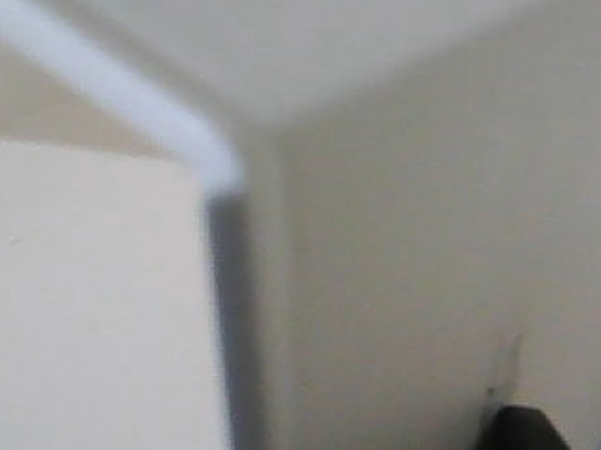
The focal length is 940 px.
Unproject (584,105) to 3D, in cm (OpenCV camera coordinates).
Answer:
(3.4, -1.5, 11.2)

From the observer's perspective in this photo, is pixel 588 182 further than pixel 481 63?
Yes

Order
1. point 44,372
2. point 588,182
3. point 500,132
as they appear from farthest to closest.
point 44,372
point 588,182
point 500,132

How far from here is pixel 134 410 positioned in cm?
29.8

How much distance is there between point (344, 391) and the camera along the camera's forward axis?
77mm

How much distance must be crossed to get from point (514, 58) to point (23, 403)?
24.8cm

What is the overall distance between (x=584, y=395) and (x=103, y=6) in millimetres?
143

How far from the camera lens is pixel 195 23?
0.066 meters

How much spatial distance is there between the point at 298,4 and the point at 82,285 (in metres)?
0.287

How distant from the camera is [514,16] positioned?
0.083m

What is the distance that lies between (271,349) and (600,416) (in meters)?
0.221

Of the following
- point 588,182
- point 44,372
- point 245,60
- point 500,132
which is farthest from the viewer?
point 44,372

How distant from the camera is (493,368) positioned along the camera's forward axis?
110 mm

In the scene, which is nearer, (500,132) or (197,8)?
(197,8)

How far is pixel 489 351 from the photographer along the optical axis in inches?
4.19

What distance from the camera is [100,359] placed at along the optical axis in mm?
316

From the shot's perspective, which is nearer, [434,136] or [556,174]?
[434,136]

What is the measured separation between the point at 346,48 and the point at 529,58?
0.027 m

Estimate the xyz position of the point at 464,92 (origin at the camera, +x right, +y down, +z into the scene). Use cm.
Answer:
(1.4, -1.1, 8.0)

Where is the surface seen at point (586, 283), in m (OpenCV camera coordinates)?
(0.046, 0.009, 0.148)

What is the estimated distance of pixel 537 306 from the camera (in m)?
0.123

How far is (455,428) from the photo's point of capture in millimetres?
103
